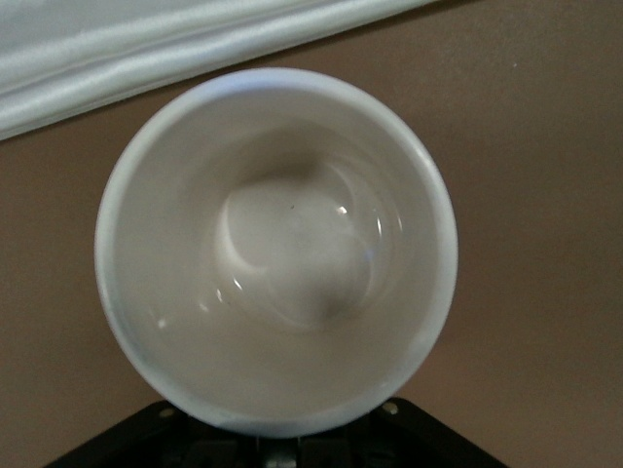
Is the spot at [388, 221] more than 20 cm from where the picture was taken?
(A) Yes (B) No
(B)
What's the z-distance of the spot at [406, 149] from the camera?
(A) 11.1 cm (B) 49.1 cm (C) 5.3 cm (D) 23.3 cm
(A)
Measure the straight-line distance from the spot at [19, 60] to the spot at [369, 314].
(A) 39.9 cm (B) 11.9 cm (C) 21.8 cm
(C)
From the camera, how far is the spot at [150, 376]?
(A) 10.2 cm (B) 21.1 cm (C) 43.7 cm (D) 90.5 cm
(A)
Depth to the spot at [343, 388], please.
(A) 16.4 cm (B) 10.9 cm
(B)
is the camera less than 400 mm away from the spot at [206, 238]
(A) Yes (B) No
(A)
